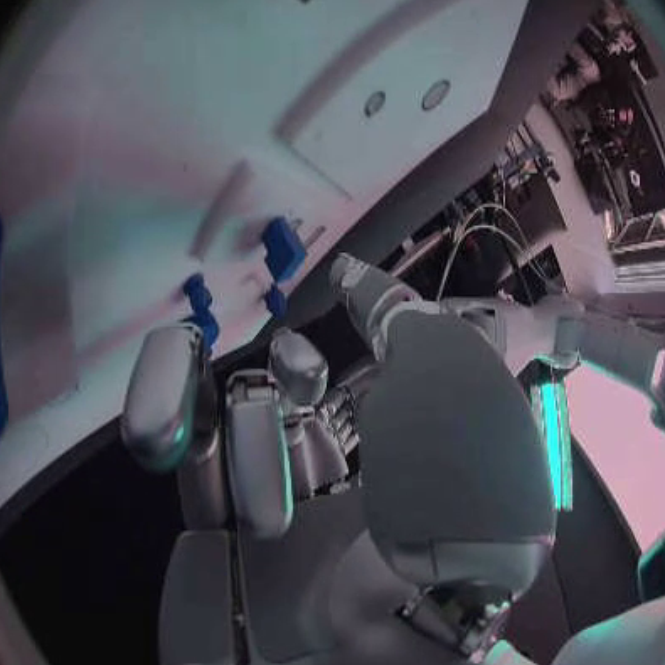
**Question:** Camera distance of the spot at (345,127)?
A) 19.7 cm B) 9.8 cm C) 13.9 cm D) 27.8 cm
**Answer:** B

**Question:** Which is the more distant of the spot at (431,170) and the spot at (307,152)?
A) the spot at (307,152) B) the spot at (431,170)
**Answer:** B

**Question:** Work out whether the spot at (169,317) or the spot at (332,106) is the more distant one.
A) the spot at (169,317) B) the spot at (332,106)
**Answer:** A

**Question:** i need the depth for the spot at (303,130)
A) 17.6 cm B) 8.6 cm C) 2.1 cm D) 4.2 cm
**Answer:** B

